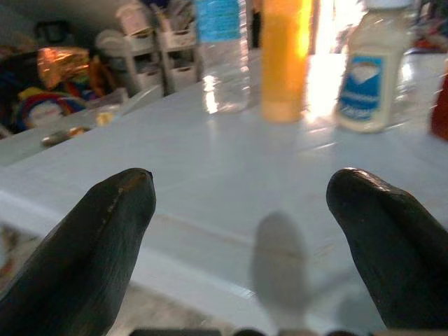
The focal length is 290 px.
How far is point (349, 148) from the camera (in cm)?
28.3
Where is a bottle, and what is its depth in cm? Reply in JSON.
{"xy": [379, 43], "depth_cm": 26.7}
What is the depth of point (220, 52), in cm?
37.2
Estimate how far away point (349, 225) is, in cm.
8.9
